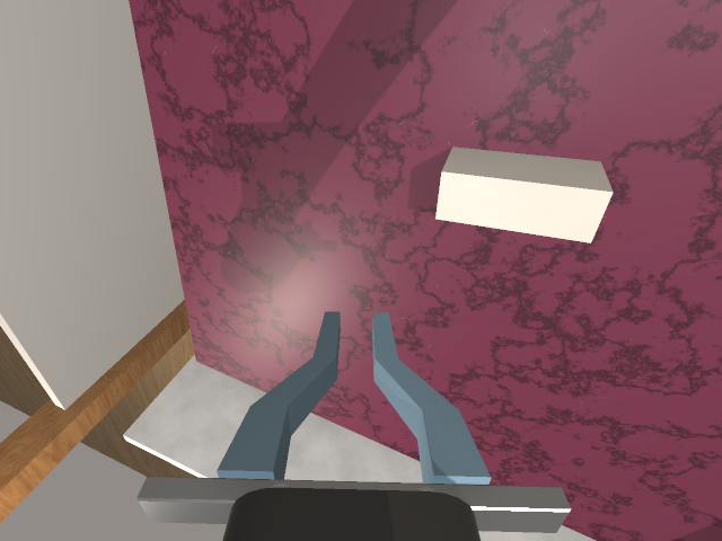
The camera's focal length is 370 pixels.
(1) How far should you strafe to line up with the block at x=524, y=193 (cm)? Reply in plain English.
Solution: The left-right offset of the block at x=524, y=193 with respect to the end effector is 11.6 centimeters to the right.
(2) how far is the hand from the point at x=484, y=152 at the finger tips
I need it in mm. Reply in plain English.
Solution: The gap from the gripper tips to the point at x=484, y=152 is around 216 millimeters.
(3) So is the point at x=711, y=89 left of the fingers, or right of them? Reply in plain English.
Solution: The point at x=711, y=89 lies to the gripper's right.
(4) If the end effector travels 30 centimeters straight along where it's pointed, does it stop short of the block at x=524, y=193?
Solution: No
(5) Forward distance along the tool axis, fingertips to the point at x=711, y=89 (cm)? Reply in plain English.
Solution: The along-axis distance from the fingertips to the point at x=711, y=89 works out to 14.9 centimeters.
